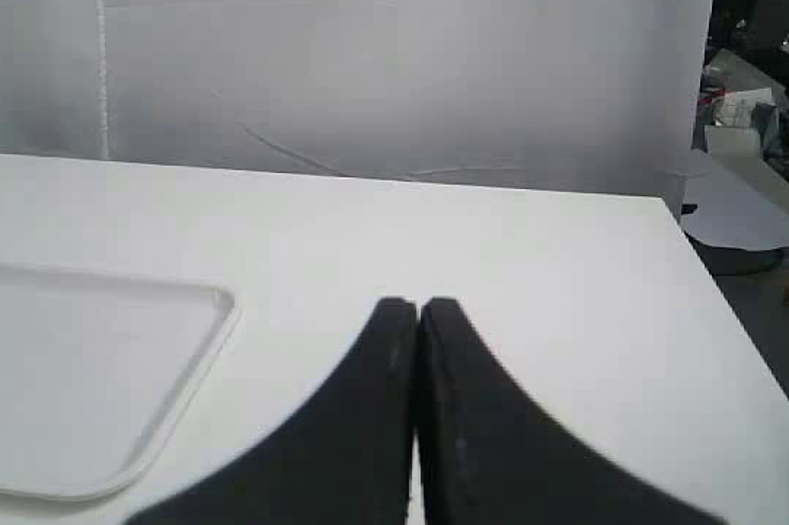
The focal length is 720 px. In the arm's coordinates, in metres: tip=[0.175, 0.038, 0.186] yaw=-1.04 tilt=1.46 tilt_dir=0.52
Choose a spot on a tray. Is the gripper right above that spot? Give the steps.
Tray: pixel (76, 368)
Going straight down, the gripper lands: below the image
Error right in the image ~ -0.189 m
Error up in the image ~ 0.253 m
Image right, in the arm's axes = (cos(yaw), sin(yaw)) = (cos(-1.04), sin(-1.04)) = (0.506, -0.862)
Image up, in the arm's axes = (-sin(yaw), cos(yaw)) = (0.862, 0.506)
Move = error right * image right + error up * image up = -0.189 * (0.506, -0.862) + 0.253 * (0.862, 0.506) = (0.122, 0.291) m
Target = tip + move = (0.175, 0.038) + (0.122, 0.291) = (0.297, 0.329) m
Length of the move = sqrt(0.122**2 + 0.291**2) = 0.316 m
Lined up (within 0.02 m)? 0.316 >= 0.02, so no
